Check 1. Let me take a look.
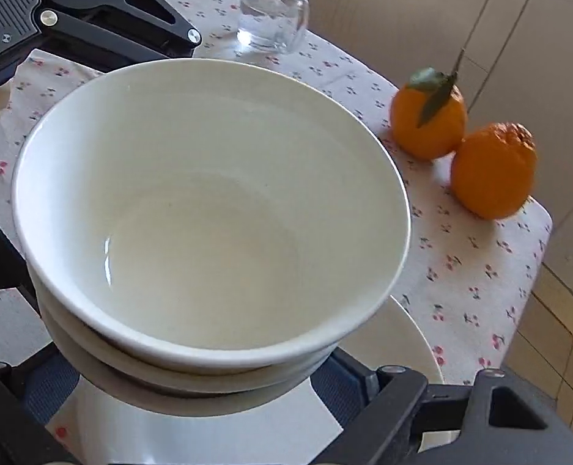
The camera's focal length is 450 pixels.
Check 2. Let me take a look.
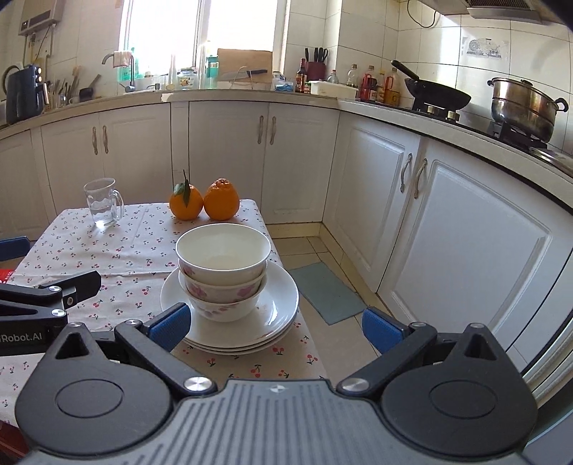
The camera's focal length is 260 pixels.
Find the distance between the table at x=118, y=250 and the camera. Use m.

Approximately 0.455 metres.

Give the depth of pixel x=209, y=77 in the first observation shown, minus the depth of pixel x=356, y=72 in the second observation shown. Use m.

-1.141 metres.

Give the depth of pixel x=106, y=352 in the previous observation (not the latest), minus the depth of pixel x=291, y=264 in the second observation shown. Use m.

-1.286 metres.

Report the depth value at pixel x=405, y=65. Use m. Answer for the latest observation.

Approximately 1.245 metres.

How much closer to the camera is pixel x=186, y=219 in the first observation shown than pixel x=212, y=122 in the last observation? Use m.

0.984 metres.

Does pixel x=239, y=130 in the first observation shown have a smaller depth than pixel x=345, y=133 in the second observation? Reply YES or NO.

YES.

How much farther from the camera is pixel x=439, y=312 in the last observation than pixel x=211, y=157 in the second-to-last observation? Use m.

0.575 metres.

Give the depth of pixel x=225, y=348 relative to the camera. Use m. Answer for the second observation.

Approximately 0.271 metres.

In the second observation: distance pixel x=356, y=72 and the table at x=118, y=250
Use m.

Approximately 1.527 metres.

